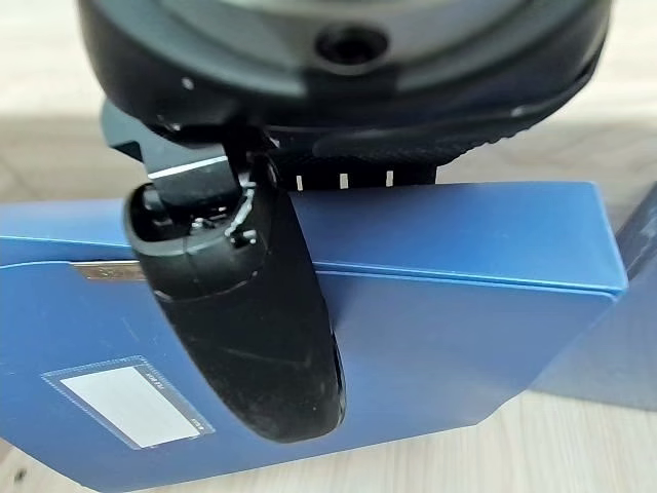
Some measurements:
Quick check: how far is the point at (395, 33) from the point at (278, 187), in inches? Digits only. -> 1.3
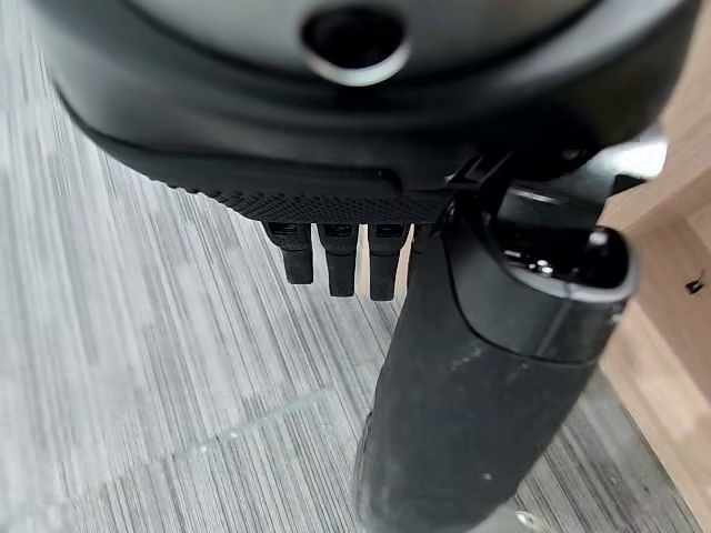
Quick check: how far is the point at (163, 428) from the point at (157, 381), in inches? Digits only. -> 3.0
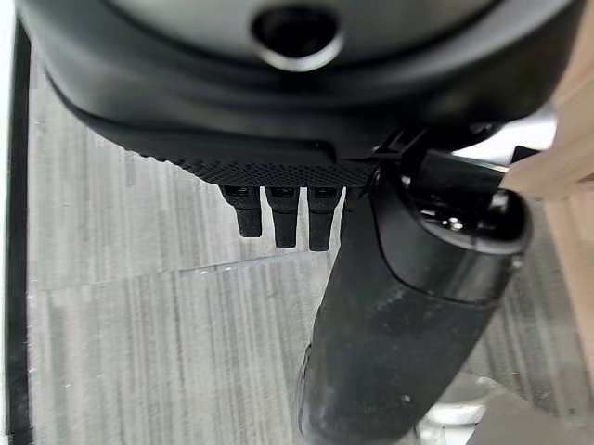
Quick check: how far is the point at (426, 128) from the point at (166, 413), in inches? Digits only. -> 23.2
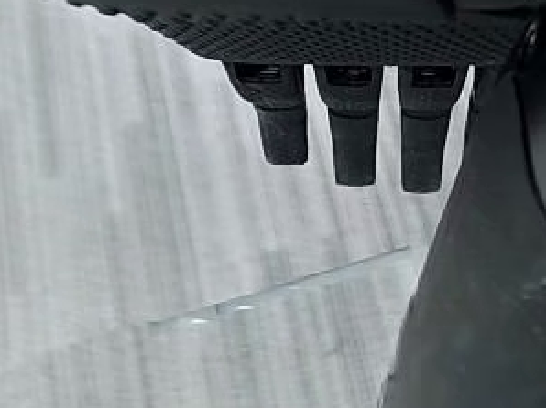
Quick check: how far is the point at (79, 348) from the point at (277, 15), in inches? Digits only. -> 22.5
